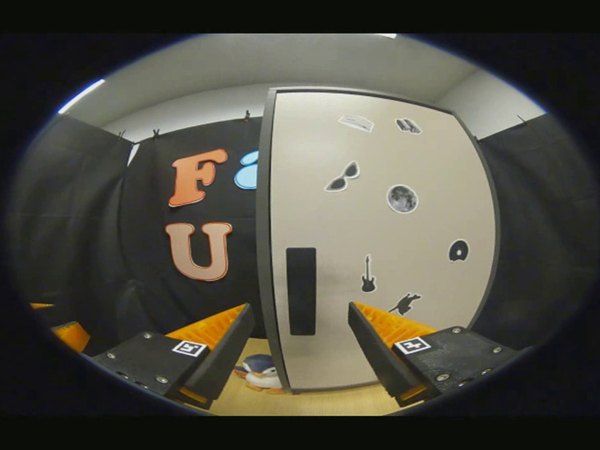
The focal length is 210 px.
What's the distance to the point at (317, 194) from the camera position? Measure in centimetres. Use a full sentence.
From the viewpoint of this photo, the point at (317, 194) is 23.7 cm away.
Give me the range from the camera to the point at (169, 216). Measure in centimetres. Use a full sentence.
The point at (169, 216) is at a depth of 70.0 cm.
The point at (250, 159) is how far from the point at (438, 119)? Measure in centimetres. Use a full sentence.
Taking depth into account, the point at (438, 119) and the point at (250, 159) are 65.1 cm apart.
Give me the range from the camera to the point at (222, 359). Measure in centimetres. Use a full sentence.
Looking through the camera, the point at (222, 359) is about 7.0 cm away.
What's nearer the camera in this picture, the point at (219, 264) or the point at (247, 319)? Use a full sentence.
In this photo, of the point at (219, 264) and the point at (247, 319), the one closer to the camera is the point at (247, 319).
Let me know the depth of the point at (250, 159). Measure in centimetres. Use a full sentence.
Judging by eye, the point at (250, 159) is 71.8 cm from the camera.
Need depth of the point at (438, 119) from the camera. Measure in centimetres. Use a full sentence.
The distance from the camera to the point at (438, 119) comes out to 25.0 cm.
